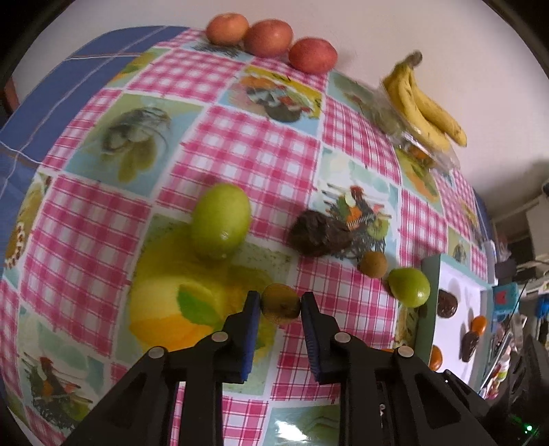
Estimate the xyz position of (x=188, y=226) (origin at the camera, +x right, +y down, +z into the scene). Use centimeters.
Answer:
(-6.7, -1.1, 14.7)

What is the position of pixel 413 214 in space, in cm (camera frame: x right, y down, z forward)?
(18.0, -3.6, 23.8)

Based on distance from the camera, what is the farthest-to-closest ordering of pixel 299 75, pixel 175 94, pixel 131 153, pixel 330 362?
pixel 299 75 > pixel 175 94 > pixel 131 153 > pixel 330 362

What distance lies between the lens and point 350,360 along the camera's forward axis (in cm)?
6.1

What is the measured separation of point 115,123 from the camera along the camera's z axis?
141mm

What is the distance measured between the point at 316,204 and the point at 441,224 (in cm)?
23.2

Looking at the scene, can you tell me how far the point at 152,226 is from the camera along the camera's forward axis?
13.7cm

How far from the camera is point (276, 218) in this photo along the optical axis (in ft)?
0.57

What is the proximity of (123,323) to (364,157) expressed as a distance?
0.963ft

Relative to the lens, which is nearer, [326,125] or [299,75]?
[326,125]

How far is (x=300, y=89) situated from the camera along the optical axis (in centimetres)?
23.4

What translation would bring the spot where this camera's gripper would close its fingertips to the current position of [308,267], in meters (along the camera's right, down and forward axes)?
(0.026, -0.013, 0.041)

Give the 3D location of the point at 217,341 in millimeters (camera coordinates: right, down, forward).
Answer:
(-23, 38, 72)

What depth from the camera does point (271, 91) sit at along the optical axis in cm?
21.2

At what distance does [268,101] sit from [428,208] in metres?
0.27

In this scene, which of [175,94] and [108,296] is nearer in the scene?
[108,296]

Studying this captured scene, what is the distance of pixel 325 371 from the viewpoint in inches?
2.47

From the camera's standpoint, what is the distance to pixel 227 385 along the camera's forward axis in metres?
0.12

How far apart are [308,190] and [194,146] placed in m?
0.11

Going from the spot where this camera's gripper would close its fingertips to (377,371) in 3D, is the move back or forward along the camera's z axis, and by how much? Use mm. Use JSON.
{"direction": "back", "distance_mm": 71}

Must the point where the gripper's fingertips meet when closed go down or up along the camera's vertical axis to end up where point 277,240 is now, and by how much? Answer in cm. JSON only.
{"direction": "up", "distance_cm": 3.5}

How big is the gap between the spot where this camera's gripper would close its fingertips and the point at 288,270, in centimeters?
3.7

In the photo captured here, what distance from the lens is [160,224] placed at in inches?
5.51

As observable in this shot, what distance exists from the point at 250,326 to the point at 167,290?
81 mm

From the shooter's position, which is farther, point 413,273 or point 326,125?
point 326,125

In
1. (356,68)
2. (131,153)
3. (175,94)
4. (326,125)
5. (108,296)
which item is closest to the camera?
(108,296)

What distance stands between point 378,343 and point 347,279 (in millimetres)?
78
